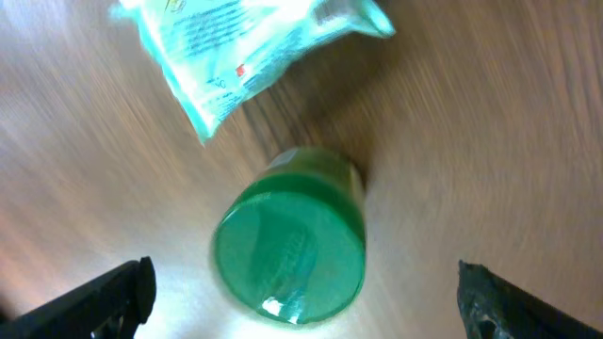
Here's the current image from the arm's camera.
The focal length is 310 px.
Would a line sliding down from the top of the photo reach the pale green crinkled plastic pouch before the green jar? Yes
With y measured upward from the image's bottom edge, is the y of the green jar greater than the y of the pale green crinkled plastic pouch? No
